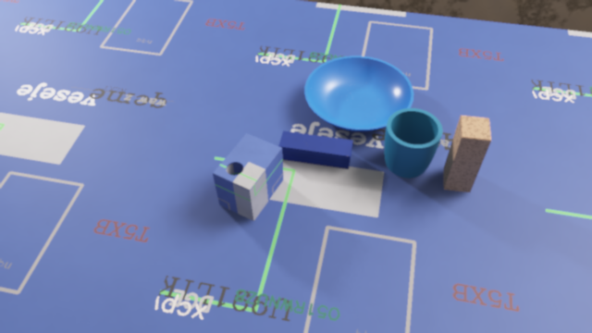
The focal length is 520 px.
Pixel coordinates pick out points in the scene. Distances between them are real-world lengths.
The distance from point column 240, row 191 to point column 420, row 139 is 21 cm.
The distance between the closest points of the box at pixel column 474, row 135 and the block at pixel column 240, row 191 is 17 cm.
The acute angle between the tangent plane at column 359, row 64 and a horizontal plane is 53 degrees.
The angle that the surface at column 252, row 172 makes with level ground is 0 degrees.
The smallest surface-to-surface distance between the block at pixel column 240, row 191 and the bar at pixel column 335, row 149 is 2 cm.
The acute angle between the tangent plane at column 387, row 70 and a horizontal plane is 53 degrees.
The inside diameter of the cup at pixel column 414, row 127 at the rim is 5 cm.
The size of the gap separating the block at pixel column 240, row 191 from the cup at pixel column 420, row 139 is 11 cm.
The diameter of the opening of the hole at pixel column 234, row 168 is 2 cm.
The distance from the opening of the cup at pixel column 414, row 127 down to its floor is 5 cm.
